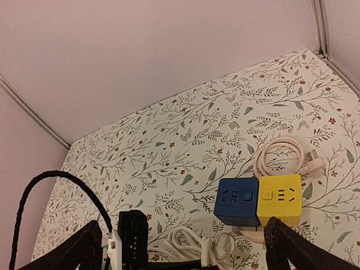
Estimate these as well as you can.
I want the one farther from the camera, pixel (217, 107) or pixel (67, 146).
pixel (67, 146)

I want the one farther from the camera, pixel (245, 113) or pixel (27, 56).
pixel (27, 56)

Checking: how far is pixel (280, 94) from my camera right now?
436 mm

Checking: how far is pixel (327, 27) from my camera right now?
408 mm

From where this photo was taken, how far away is pixel (235, 19)?
469 mm

